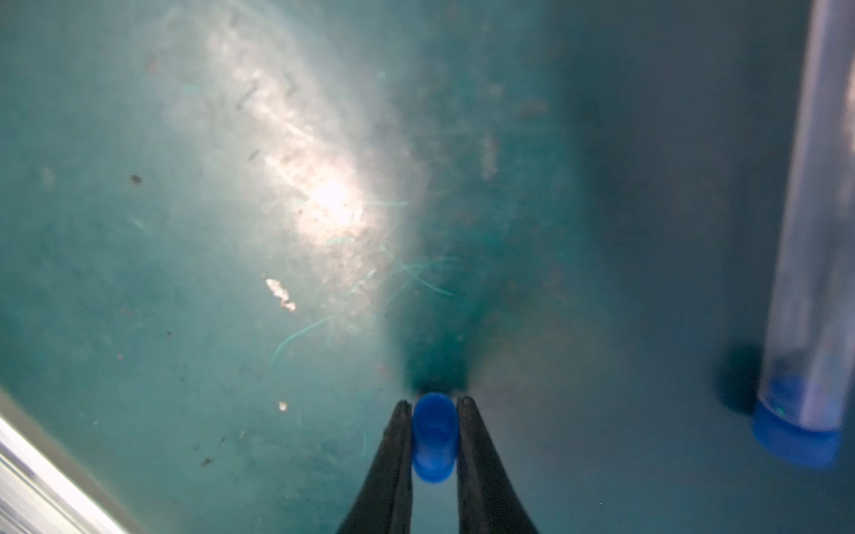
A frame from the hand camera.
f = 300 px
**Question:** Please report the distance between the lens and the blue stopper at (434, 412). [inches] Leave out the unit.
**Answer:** 3.4

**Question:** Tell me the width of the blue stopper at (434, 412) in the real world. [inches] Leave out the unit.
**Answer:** 0.5

